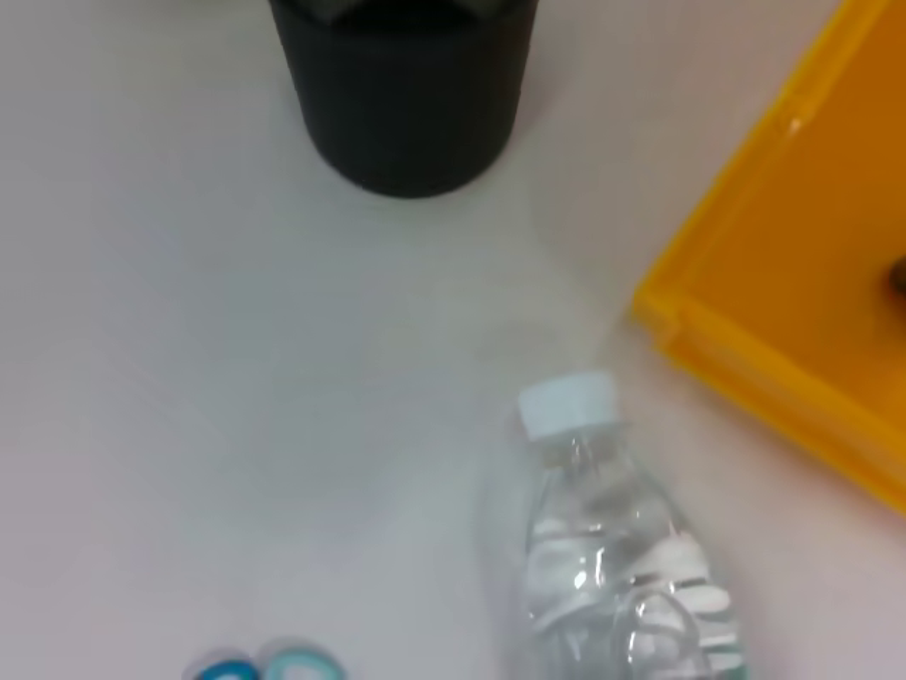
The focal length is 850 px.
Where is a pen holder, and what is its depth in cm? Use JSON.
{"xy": [404, 85], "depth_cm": 23.2}
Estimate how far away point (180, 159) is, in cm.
31.4
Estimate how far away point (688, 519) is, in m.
0.29
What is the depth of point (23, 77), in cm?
31.9
